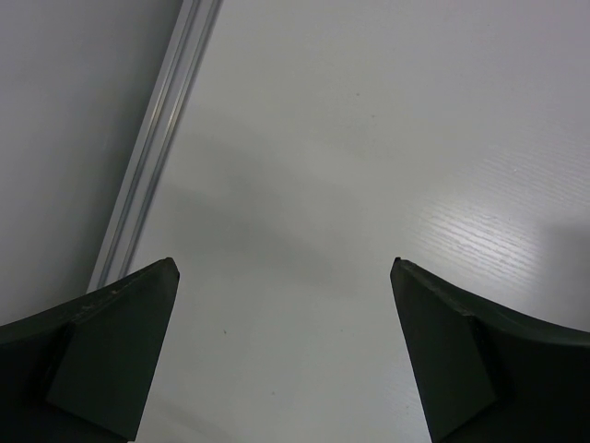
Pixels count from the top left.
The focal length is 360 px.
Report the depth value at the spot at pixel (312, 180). 30.9 centimeters
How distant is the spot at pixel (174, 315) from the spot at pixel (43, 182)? 18.8 centimeters
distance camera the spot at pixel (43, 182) 35.7 centimeters
